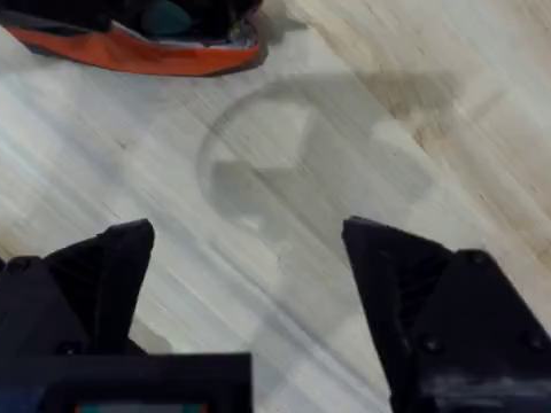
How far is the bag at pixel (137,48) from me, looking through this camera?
I'd say 0.344 metres.
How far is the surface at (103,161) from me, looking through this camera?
I'd say 0.421 metres.
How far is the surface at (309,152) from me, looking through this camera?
I'd say 0.422 metres.
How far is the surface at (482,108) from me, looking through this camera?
I'd say 0.411 metres.
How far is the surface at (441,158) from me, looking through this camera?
I'd say 0.425 metres.
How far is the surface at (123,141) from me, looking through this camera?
I'd say 0.416 metres.
